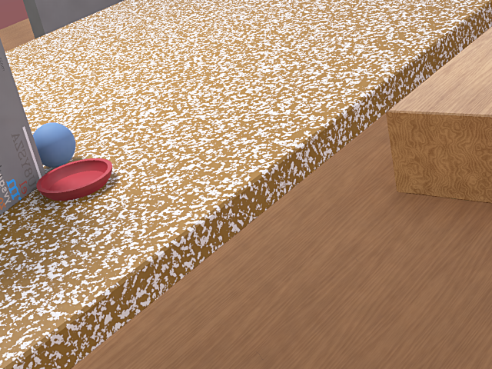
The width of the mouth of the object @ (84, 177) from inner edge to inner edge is 0.057 metres.
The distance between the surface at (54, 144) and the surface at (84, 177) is 0.046 metres.
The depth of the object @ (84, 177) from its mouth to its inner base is 0.008 metres.
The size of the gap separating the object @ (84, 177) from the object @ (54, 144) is 0.014 metres.
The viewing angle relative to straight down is 66°.
